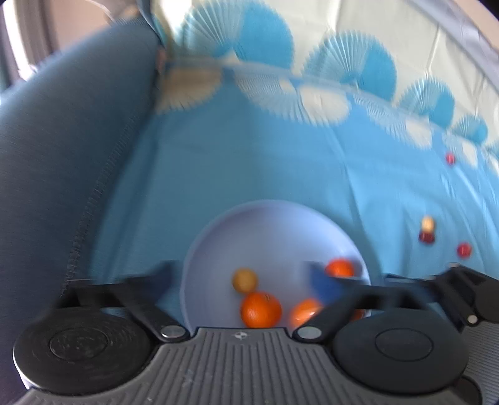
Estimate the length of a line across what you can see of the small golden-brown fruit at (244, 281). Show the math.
Actual size ≈ 2.6 cm
Edge pixels: (231, 281), (258, 281)
Apparent size = 258 - 231 = 27 px
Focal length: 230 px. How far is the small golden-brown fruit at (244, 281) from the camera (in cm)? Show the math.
Distance = focal length * actual size / apparent size = 230 * 2.6 / 27 = 22.1 cm
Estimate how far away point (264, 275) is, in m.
0.23
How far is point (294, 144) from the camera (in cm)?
36.5
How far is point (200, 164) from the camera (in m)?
0.31
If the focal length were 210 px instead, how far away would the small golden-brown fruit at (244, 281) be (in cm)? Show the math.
Distance = focal length * actual size / apparent size = 210 * 2.6 / 27 = 20.2 cm
